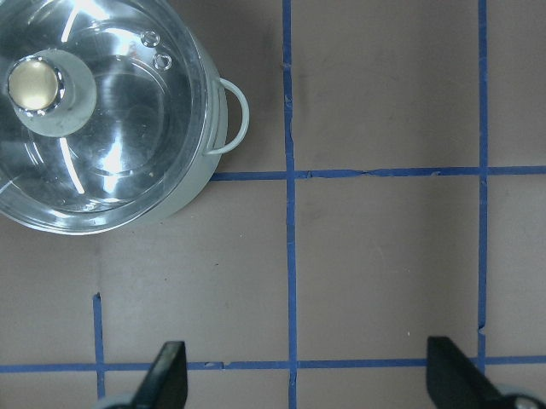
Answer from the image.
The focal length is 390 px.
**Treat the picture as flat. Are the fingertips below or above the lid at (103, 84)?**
below

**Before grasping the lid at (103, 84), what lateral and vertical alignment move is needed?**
left by 7.2 inches and up by 6.1 inches

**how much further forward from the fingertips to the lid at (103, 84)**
about 9.8 inches

